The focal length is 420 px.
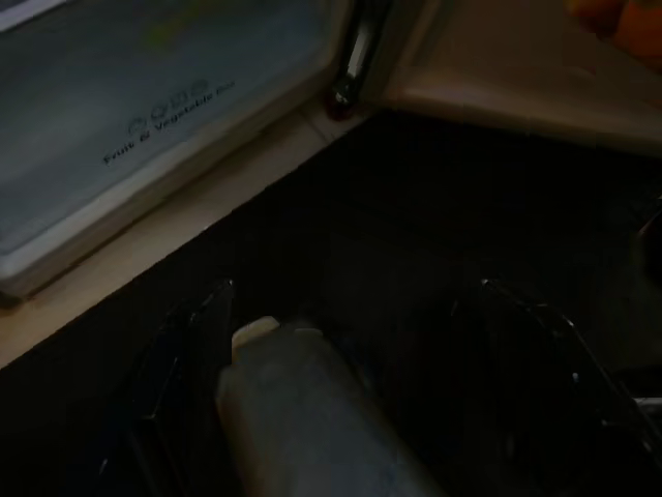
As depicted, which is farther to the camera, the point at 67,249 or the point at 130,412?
the point at 67,249

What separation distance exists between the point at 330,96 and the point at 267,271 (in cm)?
25.9

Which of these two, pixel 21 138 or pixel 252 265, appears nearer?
pixel 21 138

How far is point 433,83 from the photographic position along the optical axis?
0.525 metres

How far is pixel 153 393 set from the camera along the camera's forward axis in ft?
0.222

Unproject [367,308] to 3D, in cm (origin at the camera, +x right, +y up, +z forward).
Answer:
(4.0, -7.5, 52.9)

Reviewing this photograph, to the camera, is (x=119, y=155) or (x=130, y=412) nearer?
(x=130, y=412)

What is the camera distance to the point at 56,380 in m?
0.469

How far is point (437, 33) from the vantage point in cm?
46.5

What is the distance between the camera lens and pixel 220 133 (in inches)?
19.65

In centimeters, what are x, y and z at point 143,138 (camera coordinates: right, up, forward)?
(-20.1, 11.5, 44.1)

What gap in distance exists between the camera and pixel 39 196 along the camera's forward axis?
1.377 feet

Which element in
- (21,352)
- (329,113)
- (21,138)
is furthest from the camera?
(329,113)

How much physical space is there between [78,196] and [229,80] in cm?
20.3

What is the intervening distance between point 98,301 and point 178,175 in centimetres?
17.5

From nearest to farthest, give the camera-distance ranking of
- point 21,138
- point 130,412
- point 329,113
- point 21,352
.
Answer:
point 130,412 → point 21,138 → point 21,352 → point 329,113

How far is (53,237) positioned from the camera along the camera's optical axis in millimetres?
438

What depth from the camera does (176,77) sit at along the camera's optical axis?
42.6 centimetres

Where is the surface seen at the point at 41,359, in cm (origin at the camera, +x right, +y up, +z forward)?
(-32.9, -12.5, 47.2)

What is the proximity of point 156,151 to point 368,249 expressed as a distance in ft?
0.902

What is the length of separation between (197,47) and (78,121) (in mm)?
135

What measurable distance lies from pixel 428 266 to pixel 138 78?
391 mm

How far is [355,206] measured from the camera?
0.561 metres
